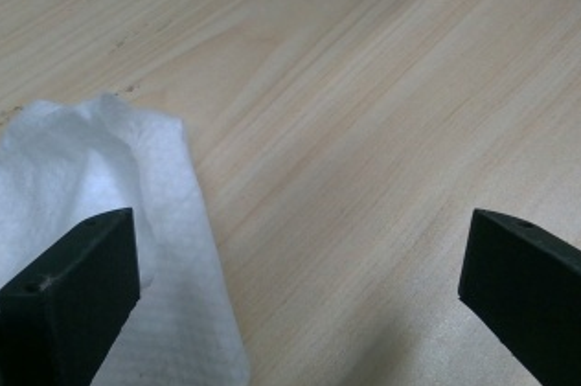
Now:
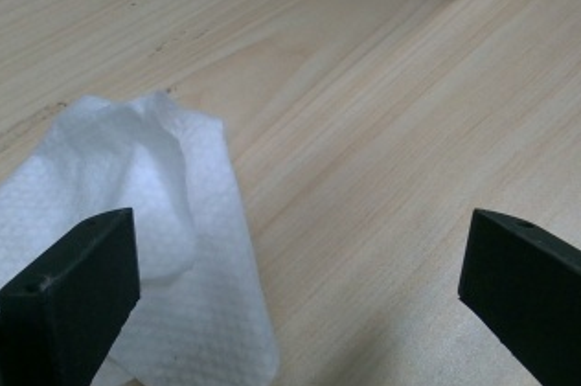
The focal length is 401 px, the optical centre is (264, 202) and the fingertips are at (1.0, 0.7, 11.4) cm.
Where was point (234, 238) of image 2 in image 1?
[197, 246]
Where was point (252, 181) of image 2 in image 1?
[220, 182]
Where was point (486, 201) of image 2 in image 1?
[468, 190]
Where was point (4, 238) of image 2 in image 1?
out of view
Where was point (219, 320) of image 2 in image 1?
[185, 334]
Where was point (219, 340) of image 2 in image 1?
[186, 355]
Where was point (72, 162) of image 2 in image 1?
[27, 172]
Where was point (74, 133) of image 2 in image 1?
[26, 141]
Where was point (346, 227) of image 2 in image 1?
[320, 225]
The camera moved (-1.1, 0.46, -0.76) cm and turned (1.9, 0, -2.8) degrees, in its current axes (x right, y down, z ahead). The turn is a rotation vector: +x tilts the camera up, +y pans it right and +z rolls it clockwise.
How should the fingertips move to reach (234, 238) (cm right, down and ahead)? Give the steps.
Match in image 1: (197, 246)
Lens distortion: small
With the camera's turn undone = (197, 246) rotated by (-1.9, 0, 2.8) degrees = (194, 256)
Parallax in x = 194 - 234 = -40 px
Pixels from centre = 194 - 264 = -70 px
Depth = (focal length · move right - pixels from centre · move ahead) / parallax = (401 · (-1.1) - (-70) · (-0.76)) / (-40) = (-441.1 - 53.2) / (-40) = -494.3 / (-40) = 12.4 cm
Right of the camera = (x - centre x) · depth / focal length = (234 - 264) · 12.4 / 401 = -0.9 cm
Down from the camera = (y - centre y) · depth / focal length = (238 - 202) · 12.4 / 401 = 1.1 cm
From the fingertips = (right, down, depth) - fingertips = (-0.9, 1.1, 12.4) - (1.0, 0.7, 11.4) = (-1.9, 0.4, 1.0) cm
Between the fingers? maybe
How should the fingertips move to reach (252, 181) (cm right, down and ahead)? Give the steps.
Match in image 1: (220, 182)
Lens distortion: small
With the camera's turn undone = (220, 182) rotated by (-1.9, 0, 2.8) degrees = (221, 193)
Parallax in x = 221 - 252 = -31 px
Pixels from centre = 221 - 264 = -43 px
Depth = (focal length · move right - pixels from centre · move ahead) / parallax = (401 · (-1.1) - (-43) · (-0.76)) / (-31) = (-441.1 - 32.68) / (-31) = -473.78 / (-31) = 15.3 cm
Right of the camera = (x - centre x) · depth / focal length = (252 - 264) · 15.3 / 401 = -0.5 cm
Down from the camera = (y - centre y) · depth / focal length = (181 - 202) · 15.3 / 401 = -0.8 cm
From the fingertips = (right, down, depth) - fingertips = (-0.5, -0.8, 15.3) - (1.0, 0.7, 11.4) = (-1.5, -1.5, 3.9) cm
Between the fingers? no
